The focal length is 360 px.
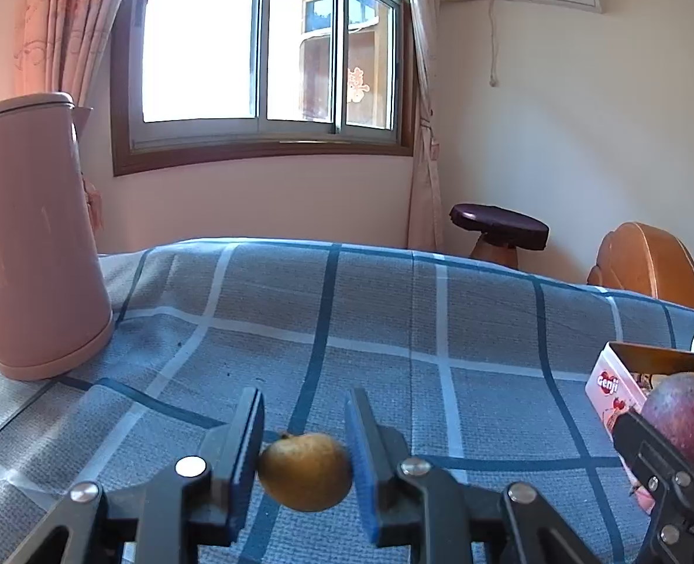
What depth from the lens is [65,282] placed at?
226 mm

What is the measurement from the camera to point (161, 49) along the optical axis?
89.1cm

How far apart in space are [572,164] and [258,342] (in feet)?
7.928

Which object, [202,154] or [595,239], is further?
[595,239]

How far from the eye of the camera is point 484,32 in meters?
1.916

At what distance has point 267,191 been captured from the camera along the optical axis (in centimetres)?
136.1

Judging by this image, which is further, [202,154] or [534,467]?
[202,154]

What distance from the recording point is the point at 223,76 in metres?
1.139

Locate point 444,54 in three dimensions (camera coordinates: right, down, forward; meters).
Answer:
(0.742, -1.627, 2.132)

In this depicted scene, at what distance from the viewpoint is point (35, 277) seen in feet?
0.658

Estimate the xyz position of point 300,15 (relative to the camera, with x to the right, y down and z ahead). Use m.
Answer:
(-0.169, -1.249, 1.323)

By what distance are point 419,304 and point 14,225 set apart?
347 mm

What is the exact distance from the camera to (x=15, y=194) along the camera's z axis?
173 millimetres

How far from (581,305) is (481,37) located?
248.1 cm

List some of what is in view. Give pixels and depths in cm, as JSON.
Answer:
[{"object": "pink electric kettle", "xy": [21, 243], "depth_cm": 18.6}, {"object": "small yellow-brown fruit", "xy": [305, 471], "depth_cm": 9.1}]

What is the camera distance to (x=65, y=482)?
128mm

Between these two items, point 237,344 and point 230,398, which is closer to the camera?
point 230,398

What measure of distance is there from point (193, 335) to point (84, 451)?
14.6 cm
